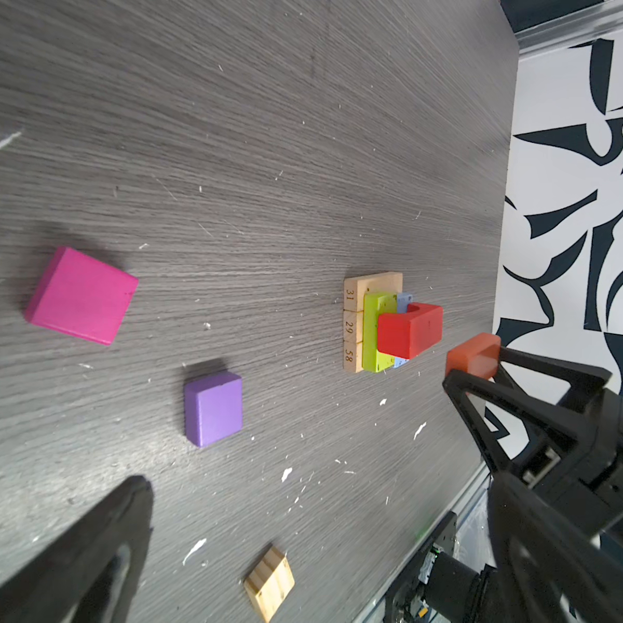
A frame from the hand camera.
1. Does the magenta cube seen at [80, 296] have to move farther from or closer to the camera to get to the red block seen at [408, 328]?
Farther.
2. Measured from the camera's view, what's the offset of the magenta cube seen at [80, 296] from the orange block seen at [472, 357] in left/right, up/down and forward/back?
Left by 19.7 cm, up by 3.7 cm, back by 9.4 cm.
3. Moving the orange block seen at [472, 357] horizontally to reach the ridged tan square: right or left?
Left.
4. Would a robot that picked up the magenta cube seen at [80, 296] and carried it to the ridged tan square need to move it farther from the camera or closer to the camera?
Farther.
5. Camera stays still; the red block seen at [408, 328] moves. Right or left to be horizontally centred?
Left.
